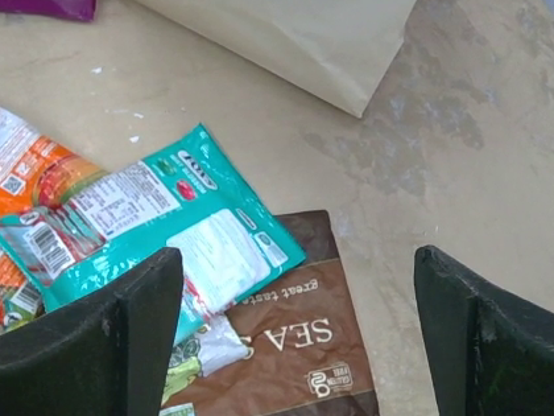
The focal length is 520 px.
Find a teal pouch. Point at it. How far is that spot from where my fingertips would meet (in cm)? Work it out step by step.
Where the fingertips would meet: at (297, 256), depth ≈ 15.0 cm
Teal pouch: at (182, 200), depth ≈ 37.5 cm
Forward = object depth - fingertip depth = 37.5 - 15.0 = 22.5 cm
Right of the fingertips ≈ -8.5 cm
Down from the fingertips ≈ -1.7 cm
Distance = √(forward² + right² + down²) = √(22.5² + (-8.5)² + (-1.7)²) = 24.1 cm
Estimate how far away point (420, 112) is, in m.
0.487
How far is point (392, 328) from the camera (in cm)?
40.6
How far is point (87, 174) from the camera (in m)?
0.374
